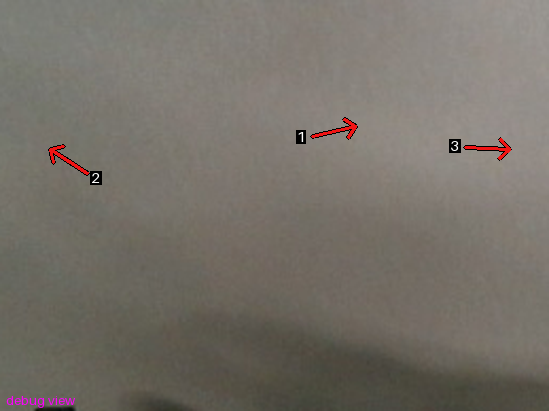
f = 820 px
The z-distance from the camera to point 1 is 14.3 centimeters.
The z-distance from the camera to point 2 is 15.6 centimeters.
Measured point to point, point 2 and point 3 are 8.3 centimeters apart.
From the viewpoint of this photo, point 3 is 13.9 centimeters away.
